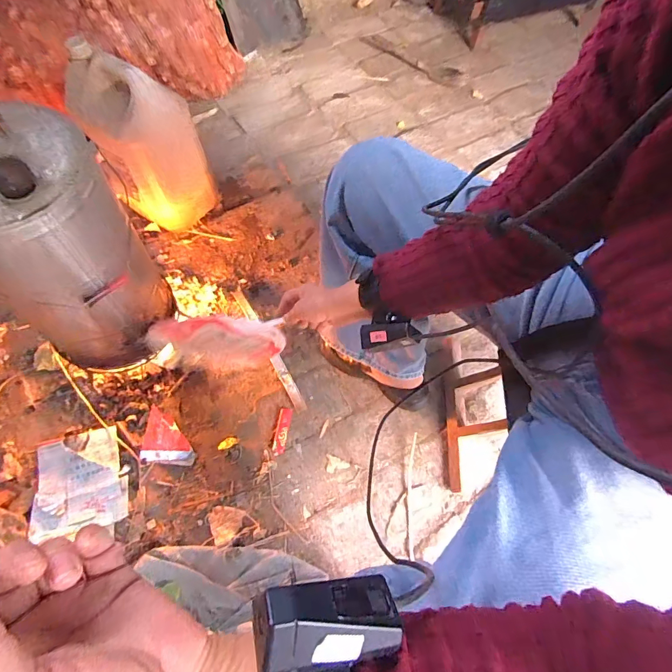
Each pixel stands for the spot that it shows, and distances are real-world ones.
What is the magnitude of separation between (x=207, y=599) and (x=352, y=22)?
1.88 meters

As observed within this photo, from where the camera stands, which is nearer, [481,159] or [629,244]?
[629,244]

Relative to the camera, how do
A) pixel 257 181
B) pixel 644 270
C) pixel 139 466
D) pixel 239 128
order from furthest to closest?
1. pixel 239 128
2. pixel 257 181
3. pixel 139 466
4. pixel 644 270

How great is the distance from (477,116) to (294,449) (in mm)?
1232

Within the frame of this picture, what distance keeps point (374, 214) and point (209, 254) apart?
0.61 metres

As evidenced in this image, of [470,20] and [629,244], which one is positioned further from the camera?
[470,20]

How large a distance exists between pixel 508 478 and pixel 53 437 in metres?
0.83

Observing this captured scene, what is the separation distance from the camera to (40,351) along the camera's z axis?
2.790 ft

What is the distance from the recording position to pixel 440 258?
15.56 inches

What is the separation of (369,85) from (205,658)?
154.7 cm

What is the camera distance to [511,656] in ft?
0.67

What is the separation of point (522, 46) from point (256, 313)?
1.60 m

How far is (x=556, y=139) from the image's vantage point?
257 mm

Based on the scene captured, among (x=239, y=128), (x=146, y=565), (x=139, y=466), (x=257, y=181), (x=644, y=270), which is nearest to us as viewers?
(x=644, y=270)

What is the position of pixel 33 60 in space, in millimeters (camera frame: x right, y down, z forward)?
(-752, -683, 992)

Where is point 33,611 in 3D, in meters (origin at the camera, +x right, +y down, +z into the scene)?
(-0.148, 0.135, 0.195)

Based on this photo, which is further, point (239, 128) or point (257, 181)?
point (239, 128)

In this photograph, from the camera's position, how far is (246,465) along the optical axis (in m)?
0.77

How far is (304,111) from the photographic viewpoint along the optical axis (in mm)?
1273

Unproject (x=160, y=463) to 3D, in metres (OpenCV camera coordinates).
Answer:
(-0.336, 0.244, 0.764)

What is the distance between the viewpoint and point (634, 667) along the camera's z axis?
0.19 metres

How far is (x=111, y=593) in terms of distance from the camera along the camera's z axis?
21.4 cm

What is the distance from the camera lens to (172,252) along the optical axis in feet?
3.25
